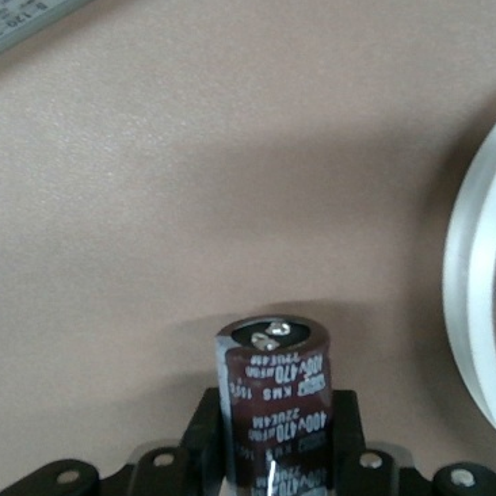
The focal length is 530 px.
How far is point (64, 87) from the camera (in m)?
0.156
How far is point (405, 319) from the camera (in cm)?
17.0
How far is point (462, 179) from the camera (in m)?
0.165
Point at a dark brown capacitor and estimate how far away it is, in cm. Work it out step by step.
Pixel: (275, 382)
Opposite edges: (225, 440), (329, 434)
Apparent span = √((329 − 225)² + (440 − 434)²) = 104 px
Actual span ≈ 2.7 cm
Depth = focal length × actual span / apparent span = 530 × 2.7 / 104 = 13.8 cm
